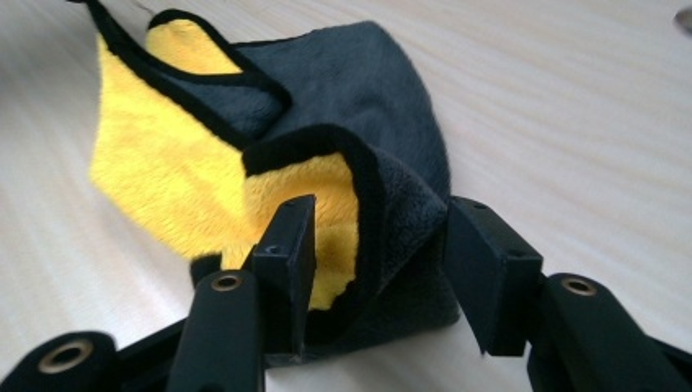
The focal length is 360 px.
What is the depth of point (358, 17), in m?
0.289
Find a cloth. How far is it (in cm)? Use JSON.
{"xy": [243, 126], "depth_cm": 20.2}
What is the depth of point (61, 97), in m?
0.260
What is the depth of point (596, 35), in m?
0.253
